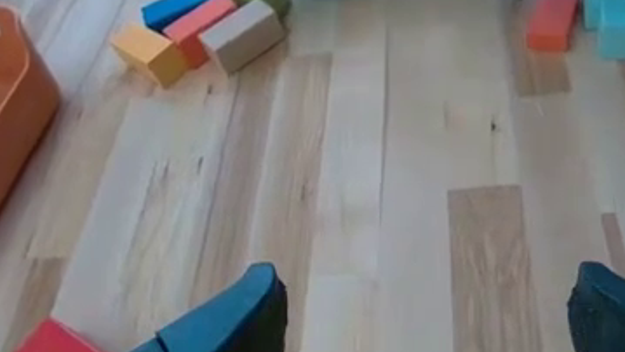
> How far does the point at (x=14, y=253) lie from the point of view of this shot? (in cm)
43.3 centimetres
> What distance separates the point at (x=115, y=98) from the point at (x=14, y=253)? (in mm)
153 millimetres
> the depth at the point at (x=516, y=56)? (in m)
0.417 metres
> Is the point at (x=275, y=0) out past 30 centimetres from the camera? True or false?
True
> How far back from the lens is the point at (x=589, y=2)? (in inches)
15.6 inches
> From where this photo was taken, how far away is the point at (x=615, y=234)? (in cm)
31.4 centimetres
